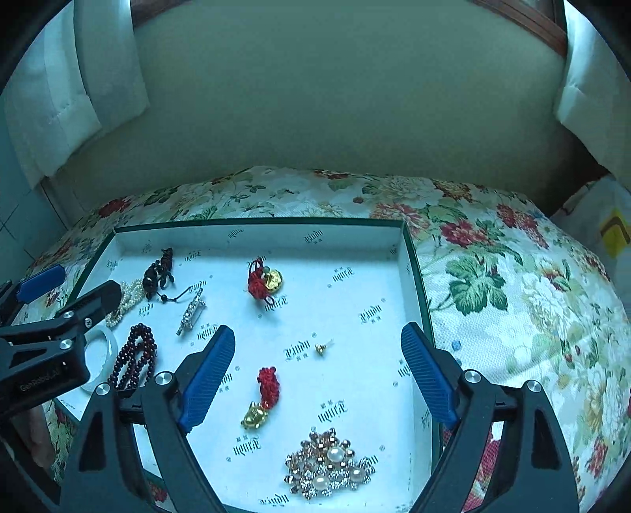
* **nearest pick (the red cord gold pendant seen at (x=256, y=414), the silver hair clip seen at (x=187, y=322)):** The red cord gold pendant.
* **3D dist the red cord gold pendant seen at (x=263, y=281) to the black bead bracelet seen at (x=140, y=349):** 13cm.
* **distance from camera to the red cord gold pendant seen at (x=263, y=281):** 19cm.
